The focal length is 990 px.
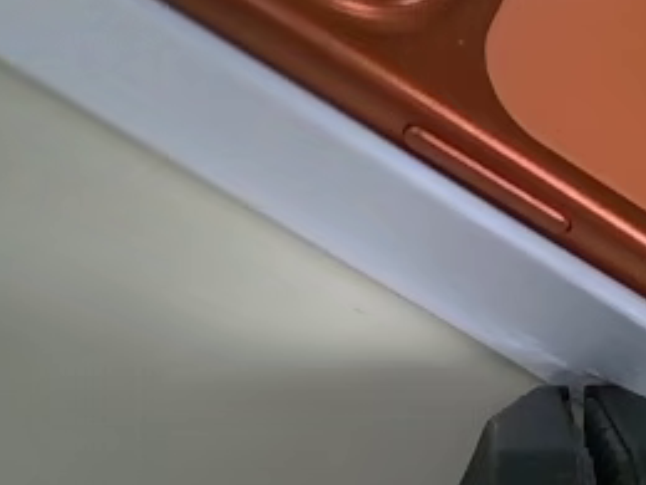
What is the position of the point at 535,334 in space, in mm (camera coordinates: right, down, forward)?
(21, 9, 94)

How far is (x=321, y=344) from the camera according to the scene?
0.10 metres

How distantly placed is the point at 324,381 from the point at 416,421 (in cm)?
1.0

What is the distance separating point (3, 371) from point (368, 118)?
1.59 inches

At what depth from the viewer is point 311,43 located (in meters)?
0.08

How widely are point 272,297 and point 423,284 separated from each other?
15 mm

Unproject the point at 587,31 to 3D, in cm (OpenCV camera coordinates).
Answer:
(2.5, -2.0, 9.1)

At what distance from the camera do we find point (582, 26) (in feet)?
0.30

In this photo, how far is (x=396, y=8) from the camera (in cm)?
8.4

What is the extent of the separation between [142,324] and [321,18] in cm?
3.5

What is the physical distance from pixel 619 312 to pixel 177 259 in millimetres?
43

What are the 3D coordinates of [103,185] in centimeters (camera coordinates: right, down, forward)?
(-2.1, -0.5, 10.0)

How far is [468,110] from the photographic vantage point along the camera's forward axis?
8.3cm

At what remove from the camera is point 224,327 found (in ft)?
0.33

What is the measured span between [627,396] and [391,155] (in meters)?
0.03

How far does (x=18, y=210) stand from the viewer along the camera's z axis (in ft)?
0.32

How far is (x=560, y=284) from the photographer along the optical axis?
8.5 centimetres

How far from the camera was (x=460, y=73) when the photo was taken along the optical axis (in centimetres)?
8.5
